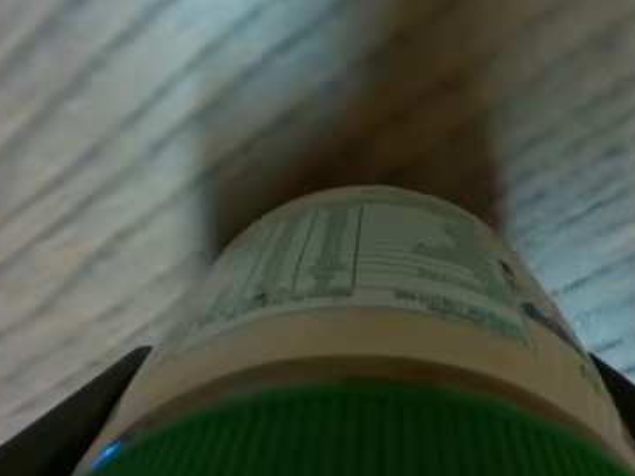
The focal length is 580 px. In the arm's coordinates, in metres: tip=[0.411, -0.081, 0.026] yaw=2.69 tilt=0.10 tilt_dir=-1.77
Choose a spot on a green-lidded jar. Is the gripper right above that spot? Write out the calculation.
Green-lidded jar: pixel (368, 365)
Where the gripper would land: (373, 287)
Error right in the picture: about 0.001 m
Error up in the picture: about 0.026 m, ignoring height (the point only appears below the landing spot because of the viewpoint)
Picture right, in the arm's axes = (cos(yaw), sin(yaw)) = (cos(2.69), sin(2.69)) = (-0.900, 0.436)
Picture up, in the arm's axes = (-sin(yaw), cos(yaw)) = (-0.436, -0.900)
Move = error right * picture right + error up * picture up = 0.001 * (-0.900, 0.436) + 0.026 * (-0.436, -0.900) = (-0.012, -0.023) m
Target = tip + move = (0.411, -0.081) + (-0.012, -0.023) = (0.399, -0.104) m
Distance to move = sqrt((-0.012)^2 + (-0.023)^2) = 0.026 m
Lined up (within 0.02 m)? 0.026 >= 0.02, so no
